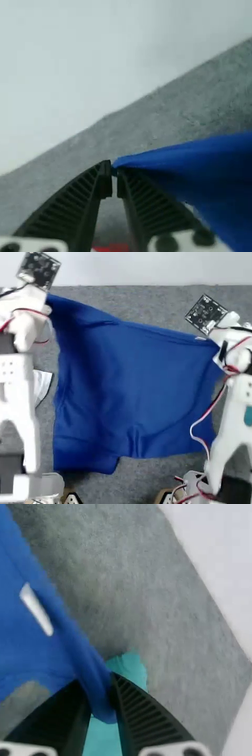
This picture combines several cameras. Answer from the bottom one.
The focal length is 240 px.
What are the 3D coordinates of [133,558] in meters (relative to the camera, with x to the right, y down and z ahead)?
(0.011, -0.104, 0.346)

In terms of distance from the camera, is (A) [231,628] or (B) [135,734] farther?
(A) [231,628]

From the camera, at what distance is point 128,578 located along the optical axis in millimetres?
341

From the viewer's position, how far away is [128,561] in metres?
0.340

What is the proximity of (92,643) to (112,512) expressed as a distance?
0.181 meters

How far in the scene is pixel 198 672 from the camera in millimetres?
453

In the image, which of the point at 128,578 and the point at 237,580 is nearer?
the point at 128,578

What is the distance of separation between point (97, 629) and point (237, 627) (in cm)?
36.7

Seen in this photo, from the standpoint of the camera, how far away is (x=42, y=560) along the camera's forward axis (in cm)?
26.5

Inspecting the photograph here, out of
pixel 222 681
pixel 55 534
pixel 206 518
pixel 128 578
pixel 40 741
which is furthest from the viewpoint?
pixel 222 681

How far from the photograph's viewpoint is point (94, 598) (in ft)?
1.007

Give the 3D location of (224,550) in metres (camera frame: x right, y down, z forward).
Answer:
(0.188, -0.152, 0.459)

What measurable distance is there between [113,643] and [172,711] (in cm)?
17.3

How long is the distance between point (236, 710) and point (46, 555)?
51.8cm

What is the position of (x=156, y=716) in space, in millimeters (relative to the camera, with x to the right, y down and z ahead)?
(12, 34, 93)

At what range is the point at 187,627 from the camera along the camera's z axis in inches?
16.83

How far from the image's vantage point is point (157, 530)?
0.377 m

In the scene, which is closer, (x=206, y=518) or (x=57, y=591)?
(x=57, y=591)

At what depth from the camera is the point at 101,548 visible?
1.022 feet

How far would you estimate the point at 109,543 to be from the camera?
0.320 meters

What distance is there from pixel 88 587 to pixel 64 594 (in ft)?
0.113

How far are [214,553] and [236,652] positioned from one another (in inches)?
8.95

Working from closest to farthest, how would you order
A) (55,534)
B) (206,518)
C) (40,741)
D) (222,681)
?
1. (40,741)
2. (55,534)
3. (206,518)
4. (222,681)
